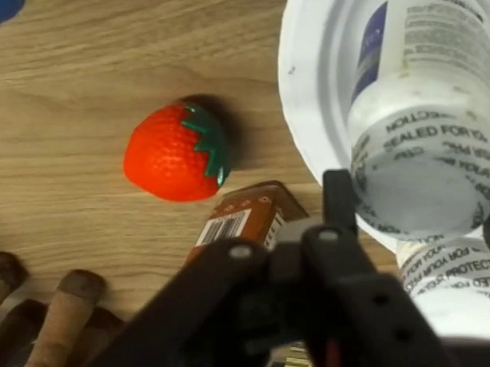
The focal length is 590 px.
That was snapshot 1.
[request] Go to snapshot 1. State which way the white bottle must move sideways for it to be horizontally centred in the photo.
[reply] Left
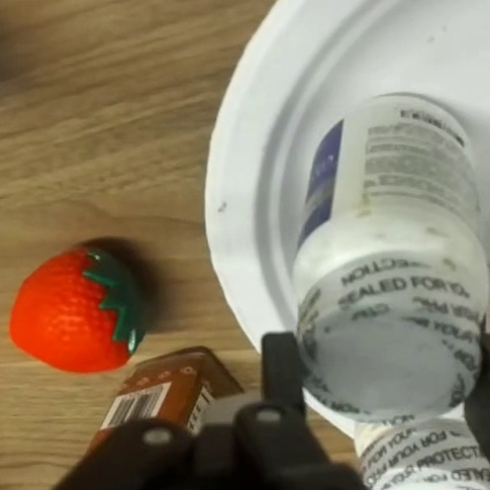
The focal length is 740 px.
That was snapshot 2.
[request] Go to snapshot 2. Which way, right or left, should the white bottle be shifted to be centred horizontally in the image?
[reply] Left
